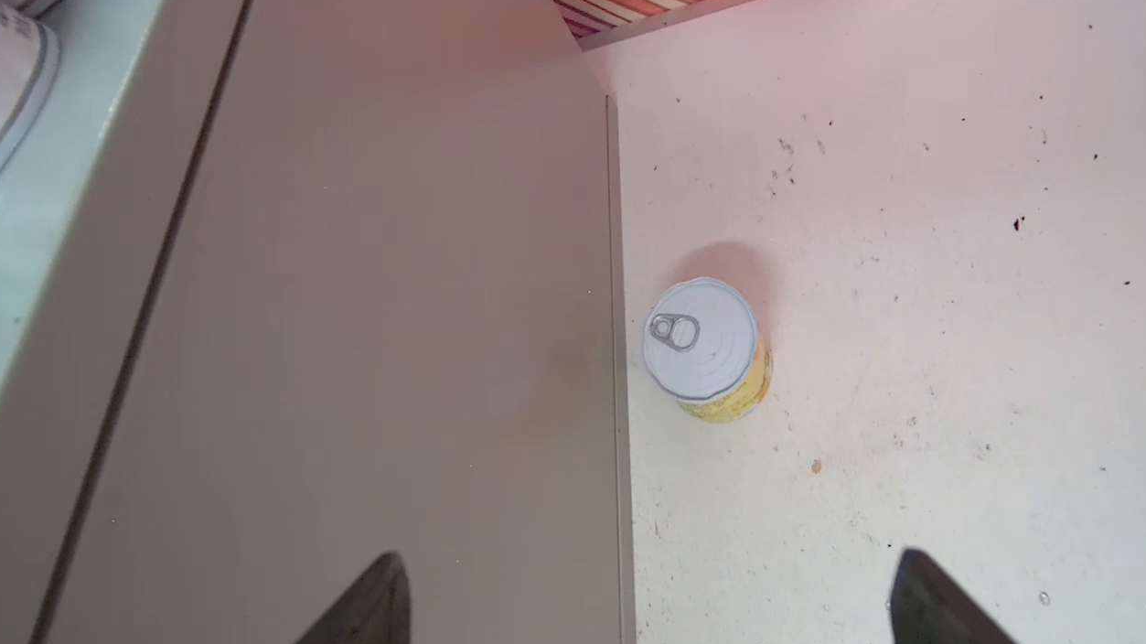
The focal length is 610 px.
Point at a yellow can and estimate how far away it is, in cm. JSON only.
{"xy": [708, 360], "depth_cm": 37.6}
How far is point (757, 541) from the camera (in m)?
0.38
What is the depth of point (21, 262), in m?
0.13
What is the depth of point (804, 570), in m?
0.36
